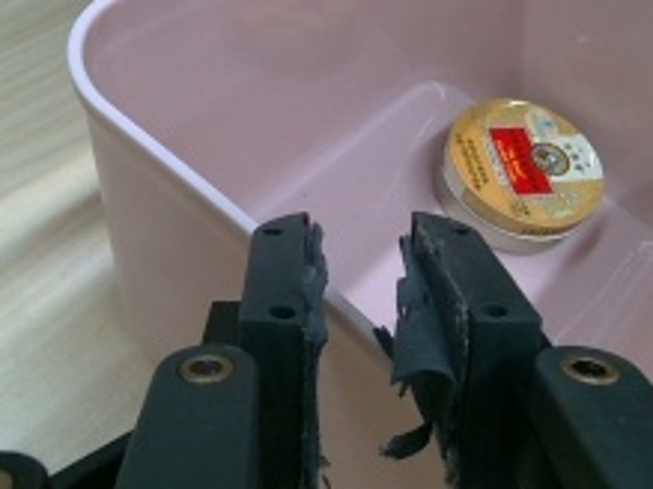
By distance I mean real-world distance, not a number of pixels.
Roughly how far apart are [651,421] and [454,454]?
1.00 inches

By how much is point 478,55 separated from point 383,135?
2.28 inches

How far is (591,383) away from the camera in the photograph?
0.228 feet

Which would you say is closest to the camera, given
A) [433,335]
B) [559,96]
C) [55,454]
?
[433,335]

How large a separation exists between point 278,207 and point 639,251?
0.164 m

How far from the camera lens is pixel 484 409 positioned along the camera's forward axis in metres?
0.079

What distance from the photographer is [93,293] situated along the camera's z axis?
0.238 metres

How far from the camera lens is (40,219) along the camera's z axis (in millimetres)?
251

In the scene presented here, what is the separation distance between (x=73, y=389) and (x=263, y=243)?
6.01 inches

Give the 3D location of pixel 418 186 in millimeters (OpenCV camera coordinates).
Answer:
(41, -26, 294)

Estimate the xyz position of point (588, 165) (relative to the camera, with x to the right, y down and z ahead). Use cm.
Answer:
(11.3, -3.4, 28.2)

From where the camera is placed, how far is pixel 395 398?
100 millimetres

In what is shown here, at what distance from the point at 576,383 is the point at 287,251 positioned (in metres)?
0.043

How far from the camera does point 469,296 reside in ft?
0.270

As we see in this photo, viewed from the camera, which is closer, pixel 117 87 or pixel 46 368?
pixel 117 87

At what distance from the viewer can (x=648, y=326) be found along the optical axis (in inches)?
10.84

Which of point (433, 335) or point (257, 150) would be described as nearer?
point (433, 335)

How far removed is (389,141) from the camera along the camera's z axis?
303mm

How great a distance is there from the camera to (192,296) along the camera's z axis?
0.161 m

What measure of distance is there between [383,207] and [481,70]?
86 millimetres

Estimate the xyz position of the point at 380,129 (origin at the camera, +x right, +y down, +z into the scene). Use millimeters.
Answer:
(25, -54, 305)

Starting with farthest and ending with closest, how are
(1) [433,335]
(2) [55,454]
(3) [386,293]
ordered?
1. (3) [386,293]
2. (2) [55,454]
3. (1) [433,335]

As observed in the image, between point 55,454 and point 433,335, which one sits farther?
point 55,454
